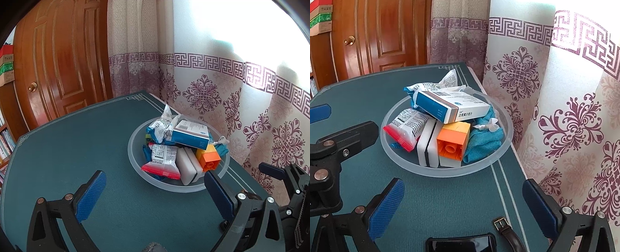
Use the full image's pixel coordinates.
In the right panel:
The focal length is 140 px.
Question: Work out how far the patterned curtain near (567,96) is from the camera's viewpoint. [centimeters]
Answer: Roughly 13 centimeters

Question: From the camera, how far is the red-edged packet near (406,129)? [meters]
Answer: Roughly 0.19 meters

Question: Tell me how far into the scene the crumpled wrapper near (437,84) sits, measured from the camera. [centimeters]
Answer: Roughly 25 centimeters

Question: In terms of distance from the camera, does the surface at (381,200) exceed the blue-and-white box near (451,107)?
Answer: Nope

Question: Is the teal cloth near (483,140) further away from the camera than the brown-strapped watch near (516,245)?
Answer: Yep

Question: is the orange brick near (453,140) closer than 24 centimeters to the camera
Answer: Yep

